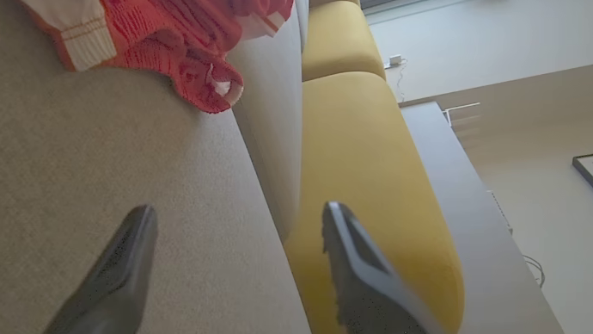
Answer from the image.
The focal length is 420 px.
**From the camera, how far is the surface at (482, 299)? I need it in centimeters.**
~113.5cm.

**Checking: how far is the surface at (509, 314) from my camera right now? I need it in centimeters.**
~109.1cm.

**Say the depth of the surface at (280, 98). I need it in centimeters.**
~91.0cm.

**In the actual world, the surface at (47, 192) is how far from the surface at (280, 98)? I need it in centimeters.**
~76.7cm.

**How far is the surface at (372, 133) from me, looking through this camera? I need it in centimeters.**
~133.6cm.

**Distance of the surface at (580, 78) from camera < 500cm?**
Yes.

